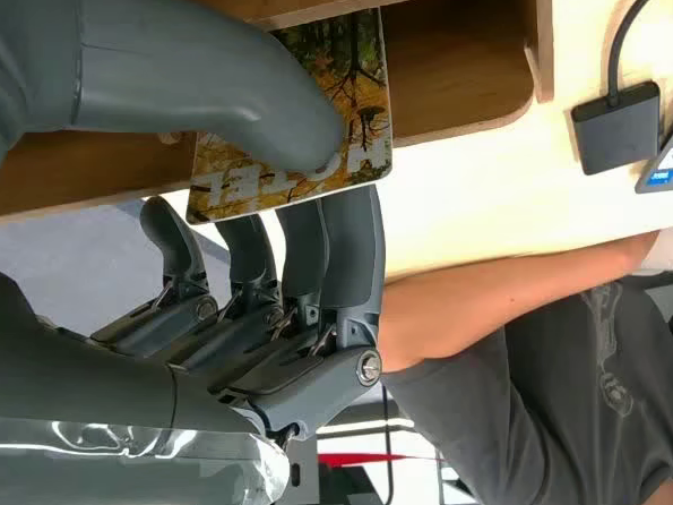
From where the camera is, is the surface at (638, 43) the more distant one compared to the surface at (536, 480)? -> No.
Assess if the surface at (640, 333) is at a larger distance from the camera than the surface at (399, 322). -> Yes.
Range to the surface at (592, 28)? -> ~10.0 in.
